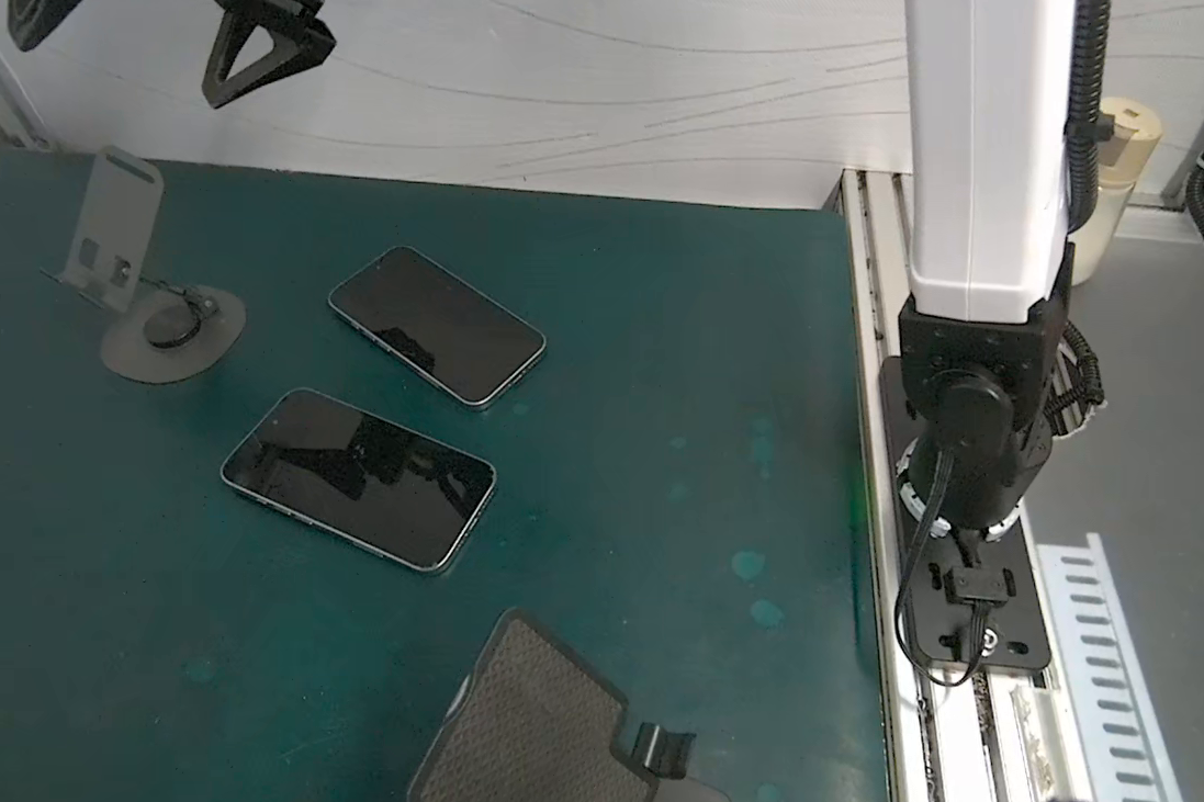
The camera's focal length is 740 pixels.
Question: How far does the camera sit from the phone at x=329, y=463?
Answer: Roughly 42.6cm.

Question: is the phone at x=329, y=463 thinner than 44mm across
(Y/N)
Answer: N.

